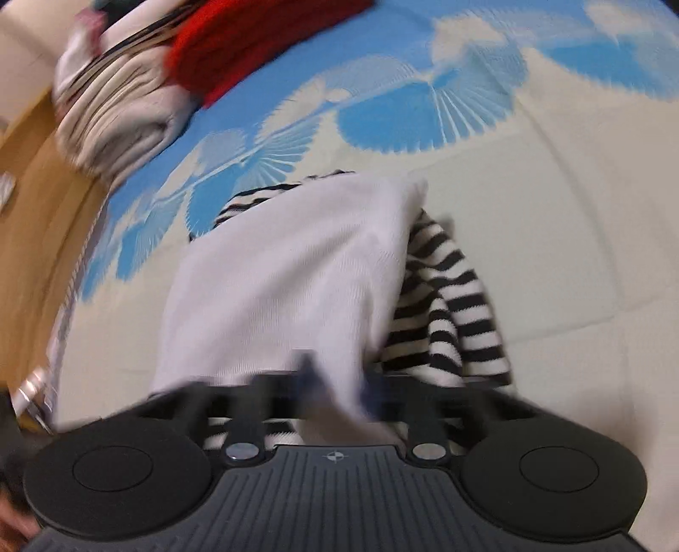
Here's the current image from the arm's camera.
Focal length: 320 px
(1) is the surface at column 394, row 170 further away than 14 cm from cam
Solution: yes
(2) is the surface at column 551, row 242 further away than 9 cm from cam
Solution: yes
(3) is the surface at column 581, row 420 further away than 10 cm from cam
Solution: yes
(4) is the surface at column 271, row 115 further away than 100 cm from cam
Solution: no
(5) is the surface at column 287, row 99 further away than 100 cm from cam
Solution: no
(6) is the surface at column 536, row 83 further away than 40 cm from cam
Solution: no
